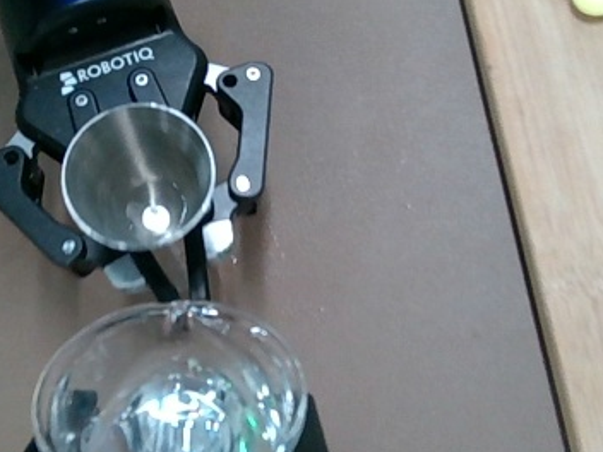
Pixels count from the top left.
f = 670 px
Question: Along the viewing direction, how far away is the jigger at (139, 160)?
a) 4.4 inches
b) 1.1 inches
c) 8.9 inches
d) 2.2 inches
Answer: c) 8.9 inches

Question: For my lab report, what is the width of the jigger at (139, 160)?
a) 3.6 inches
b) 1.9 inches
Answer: b) 1.9 inches

